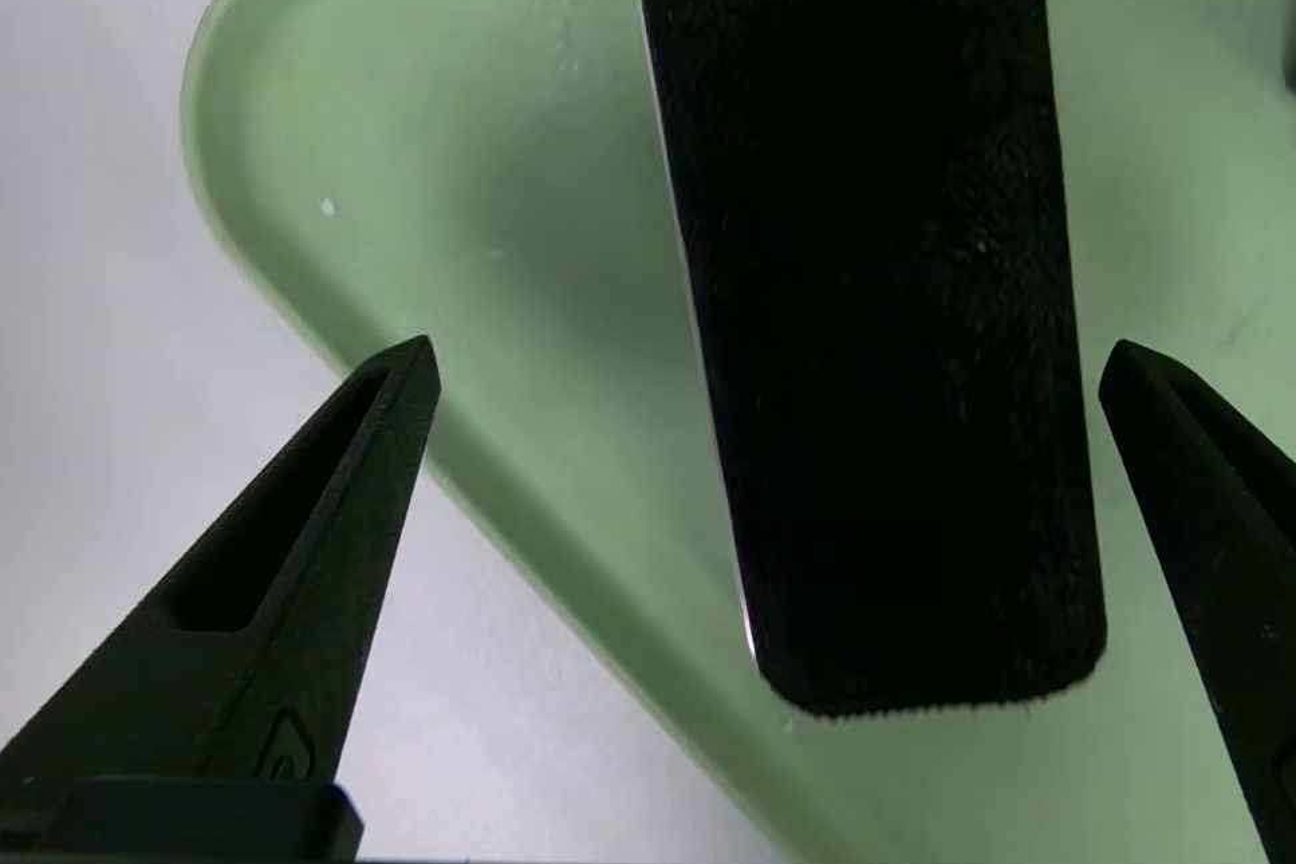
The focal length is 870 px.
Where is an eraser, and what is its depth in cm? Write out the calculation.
Pixel: (885, 322)
Endpoints: (695, 325), (1073, 288)
Apparent size = √((1073 − 695)² + (325 − 288)²) = 380 px
Physical size ≈ 5.3 cm
Depth = focal length × physical size / apparent size = 870 × 5.3 / 380 = 12.1 cm
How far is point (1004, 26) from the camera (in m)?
0.113
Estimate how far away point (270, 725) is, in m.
0.071
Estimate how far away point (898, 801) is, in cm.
17.5
